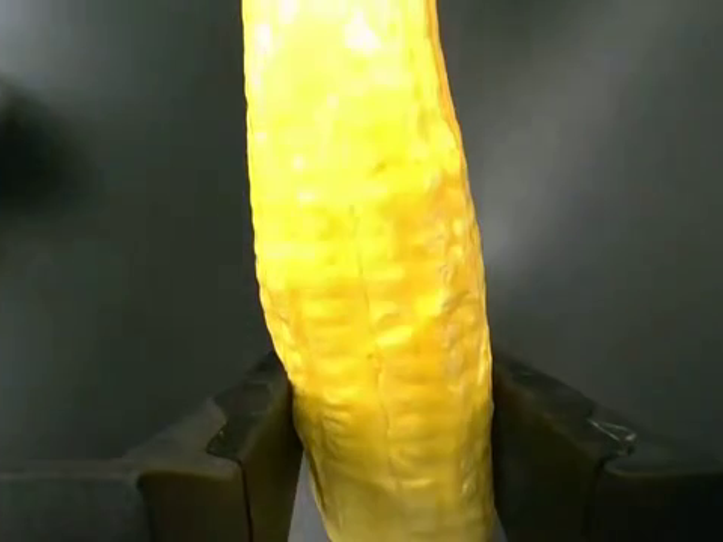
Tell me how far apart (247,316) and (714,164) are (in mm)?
221

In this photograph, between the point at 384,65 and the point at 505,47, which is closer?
the point at 384,65

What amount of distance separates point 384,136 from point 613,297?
191 millimetres

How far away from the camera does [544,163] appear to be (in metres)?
0.22

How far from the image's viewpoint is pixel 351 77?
0.07 metres

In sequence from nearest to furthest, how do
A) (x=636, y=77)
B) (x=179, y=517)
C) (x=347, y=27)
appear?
(x=179, y=517), (x=347, y=27), (x=636, y=77)

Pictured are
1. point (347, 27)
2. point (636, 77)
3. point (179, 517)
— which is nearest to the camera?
point (179, 517)

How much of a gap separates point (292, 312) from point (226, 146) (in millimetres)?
177

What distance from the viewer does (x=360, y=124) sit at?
2.69 inches

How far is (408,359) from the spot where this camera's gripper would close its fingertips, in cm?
3.5

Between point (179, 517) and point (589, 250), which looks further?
point (589, 250)

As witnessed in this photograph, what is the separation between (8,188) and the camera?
240 millimetres

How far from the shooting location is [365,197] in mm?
70

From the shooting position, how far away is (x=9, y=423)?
0.24 metres

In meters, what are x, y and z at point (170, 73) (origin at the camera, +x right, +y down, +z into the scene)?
(-0.093, -0.097, 0.234)

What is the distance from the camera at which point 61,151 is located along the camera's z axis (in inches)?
9.37

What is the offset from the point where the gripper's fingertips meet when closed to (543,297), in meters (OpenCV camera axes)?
(0.076, -0.008, 0.114)

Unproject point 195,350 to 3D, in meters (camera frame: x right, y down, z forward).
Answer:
(-0.081, 0.038, 0.234)

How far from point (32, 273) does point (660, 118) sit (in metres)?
0.31

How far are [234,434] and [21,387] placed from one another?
0.784 ft

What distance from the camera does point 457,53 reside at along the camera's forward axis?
225 millimetres

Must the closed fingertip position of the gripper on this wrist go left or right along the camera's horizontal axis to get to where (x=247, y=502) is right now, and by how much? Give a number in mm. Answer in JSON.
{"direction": "left", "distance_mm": 21}

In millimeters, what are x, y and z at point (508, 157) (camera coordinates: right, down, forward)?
(66, -52, 224)

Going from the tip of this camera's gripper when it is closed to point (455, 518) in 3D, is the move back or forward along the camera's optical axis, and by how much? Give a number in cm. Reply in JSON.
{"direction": "back", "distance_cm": 2.6}

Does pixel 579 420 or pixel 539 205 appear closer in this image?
pixel 579 420

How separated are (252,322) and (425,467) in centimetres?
16.5

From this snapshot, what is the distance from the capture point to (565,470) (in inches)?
2.64
